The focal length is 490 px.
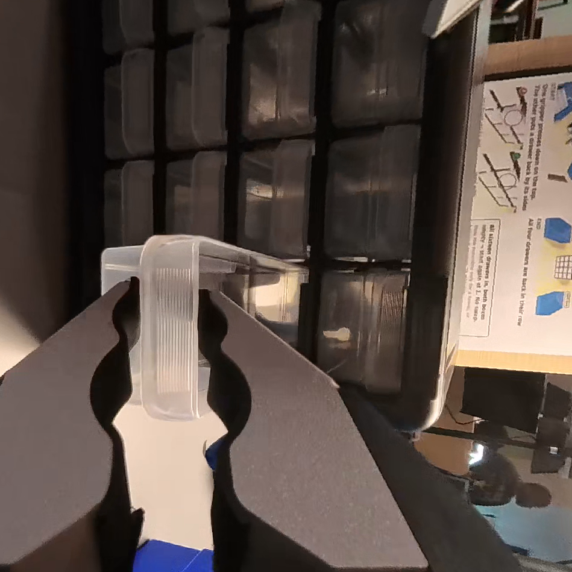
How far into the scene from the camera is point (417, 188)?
8.96 inches

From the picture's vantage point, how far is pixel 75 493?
65mm

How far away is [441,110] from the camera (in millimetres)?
223

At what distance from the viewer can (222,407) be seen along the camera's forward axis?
0.105m

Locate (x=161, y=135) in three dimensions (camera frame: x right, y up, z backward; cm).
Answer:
(-7.4, 8.3, -27.6)

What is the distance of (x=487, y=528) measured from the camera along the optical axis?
0.247ft

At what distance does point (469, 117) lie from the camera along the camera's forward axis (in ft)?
0.754

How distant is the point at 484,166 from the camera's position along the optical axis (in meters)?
0.596

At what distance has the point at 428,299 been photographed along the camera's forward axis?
0.729ft

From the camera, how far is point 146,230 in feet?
0.914
